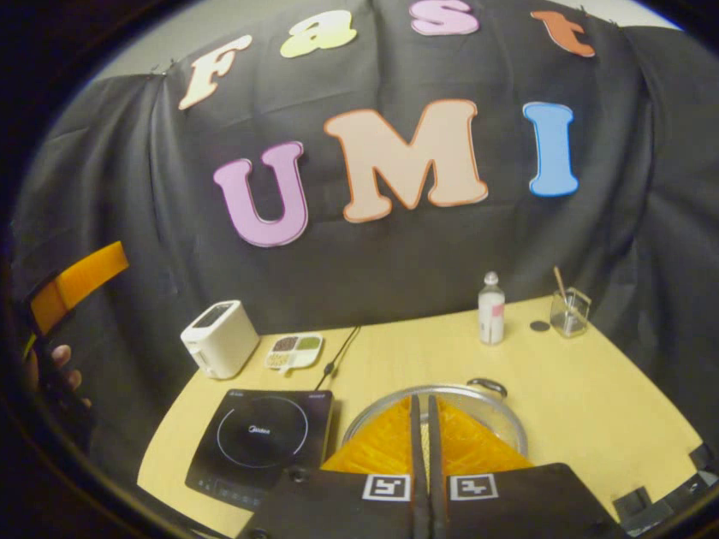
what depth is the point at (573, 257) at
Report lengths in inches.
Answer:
24.7 inches
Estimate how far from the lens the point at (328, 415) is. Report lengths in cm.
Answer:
43.7 centimeters
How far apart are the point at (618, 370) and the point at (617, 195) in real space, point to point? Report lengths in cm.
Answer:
60.4 centimeters
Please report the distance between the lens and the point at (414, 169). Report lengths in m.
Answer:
0.616 meters
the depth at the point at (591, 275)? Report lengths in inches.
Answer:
25.1 inches
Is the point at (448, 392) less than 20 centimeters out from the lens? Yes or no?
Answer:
No
